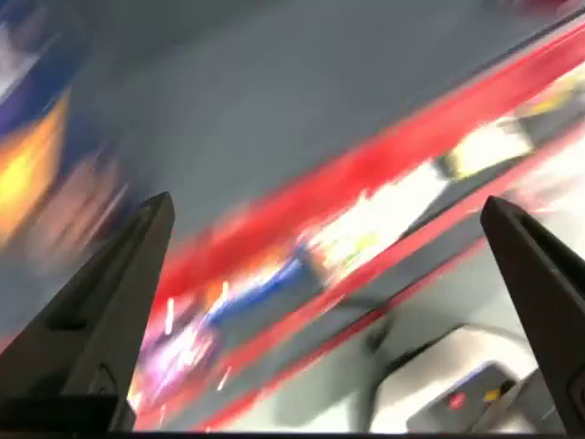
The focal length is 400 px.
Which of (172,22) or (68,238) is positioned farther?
(172,22)

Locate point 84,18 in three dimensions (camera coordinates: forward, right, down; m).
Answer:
(0.320, -0.164, -0.158)

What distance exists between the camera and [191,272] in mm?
250

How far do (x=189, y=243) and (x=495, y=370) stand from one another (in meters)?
0.918

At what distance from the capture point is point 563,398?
0.285 feet

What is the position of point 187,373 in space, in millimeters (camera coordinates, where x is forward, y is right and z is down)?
(589, -156, 229)

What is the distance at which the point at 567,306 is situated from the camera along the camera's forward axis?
3.36 inches

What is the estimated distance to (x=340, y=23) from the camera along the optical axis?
30.7 centimetres

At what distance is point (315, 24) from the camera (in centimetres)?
30.8

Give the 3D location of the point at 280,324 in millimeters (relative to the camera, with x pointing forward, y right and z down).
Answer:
(623, -19, 166)

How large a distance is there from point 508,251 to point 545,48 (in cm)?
26.0

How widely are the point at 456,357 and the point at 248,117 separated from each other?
0.856 metres

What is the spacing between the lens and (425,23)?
30.4 cm

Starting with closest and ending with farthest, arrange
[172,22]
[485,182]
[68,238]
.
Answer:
1. [68,238]
2. [172,22]
3. [485,182]

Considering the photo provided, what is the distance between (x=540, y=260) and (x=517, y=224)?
1.5 centimetres

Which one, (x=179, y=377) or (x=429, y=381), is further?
(x=429, y=381)

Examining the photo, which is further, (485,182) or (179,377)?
(485,182)

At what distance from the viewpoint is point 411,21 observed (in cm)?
30.5

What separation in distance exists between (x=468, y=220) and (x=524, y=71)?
49.4 cm

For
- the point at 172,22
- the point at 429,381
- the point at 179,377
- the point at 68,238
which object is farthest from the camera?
the point at 429,381

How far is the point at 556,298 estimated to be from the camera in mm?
89

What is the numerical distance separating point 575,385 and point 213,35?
31.0 cm

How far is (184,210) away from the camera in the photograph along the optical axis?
0.246 metres
